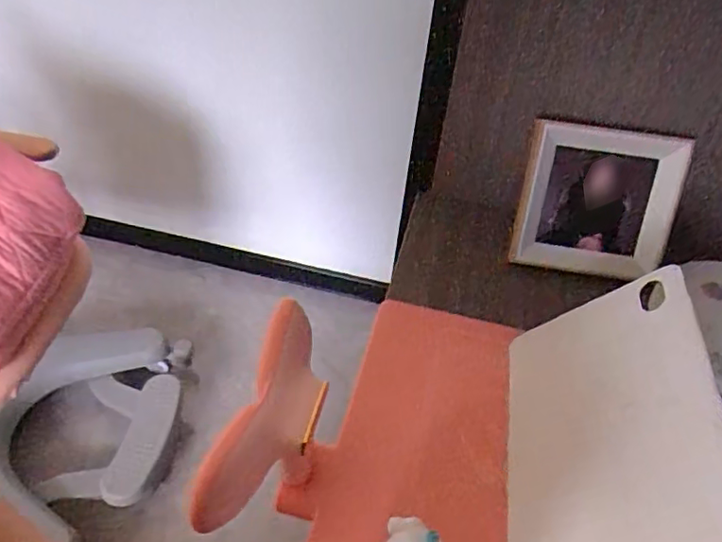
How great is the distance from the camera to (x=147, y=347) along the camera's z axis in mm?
1374

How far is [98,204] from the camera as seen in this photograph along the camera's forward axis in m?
1.704

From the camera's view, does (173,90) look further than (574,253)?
Yes

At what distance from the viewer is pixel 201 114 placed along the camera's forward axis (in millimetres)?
1287

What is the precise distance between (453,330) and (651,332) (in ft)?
0.680

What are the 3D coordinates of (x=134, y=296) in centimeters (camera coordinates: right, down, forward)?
(-66.6, 7.5, 169.8)

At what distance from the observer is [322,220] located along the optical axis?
1.562 meters

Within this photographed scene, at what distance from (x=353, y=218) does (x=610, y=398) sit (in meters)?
1.066

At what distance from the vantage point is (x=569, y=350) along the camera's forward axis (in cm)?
59.7

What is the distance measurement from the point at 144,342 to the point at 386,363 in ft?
3.041

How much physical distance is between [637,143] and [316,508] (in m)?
0.572

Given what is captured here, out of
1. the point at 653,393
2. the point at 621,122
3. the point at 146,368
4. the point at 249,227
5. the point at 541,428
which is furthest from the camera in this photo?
the point at 249,227

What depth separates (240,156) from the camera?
1401 millimetres

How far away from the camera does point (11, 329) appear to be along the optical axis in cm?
83.1

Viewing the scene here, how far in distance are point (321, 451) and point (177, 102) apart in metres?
0.970

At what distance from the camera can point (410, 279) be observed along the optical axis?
2.988ft

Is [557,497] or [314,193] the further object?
[314,193]

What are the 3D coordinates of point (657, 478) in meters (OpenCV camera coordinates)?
(0.218, 0.153, 0.437)

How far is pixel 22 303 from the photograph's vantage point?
0.851 metres

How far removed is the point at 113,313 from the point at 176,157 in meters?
0.503

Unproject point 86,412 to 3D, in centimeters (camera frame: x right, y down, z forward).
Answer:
(-62.9, 32.5, 131.7)

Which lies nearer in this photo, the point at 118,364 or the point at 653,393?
the point at 653,393

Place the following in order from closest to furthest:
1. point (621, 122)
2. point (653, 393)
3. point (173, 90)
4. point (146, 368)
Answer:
point (653, 393), point (621, 122), point (173, 90), point (146, 368)
